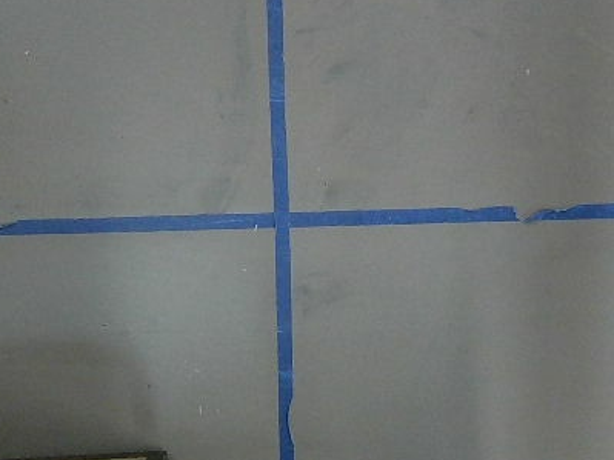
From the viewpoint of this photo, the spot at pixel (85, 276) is 47 cm away.
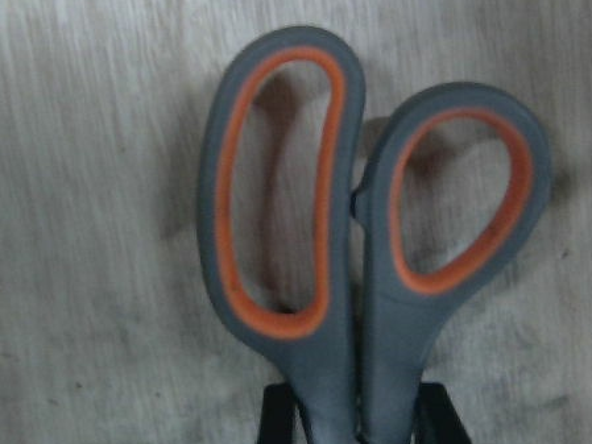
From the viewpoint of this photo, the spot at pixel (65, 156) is 14 cm away.
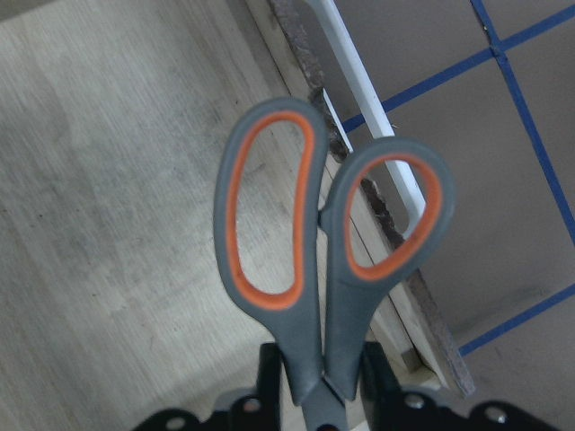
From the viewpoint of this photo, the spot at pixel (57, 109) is 23 cm away.
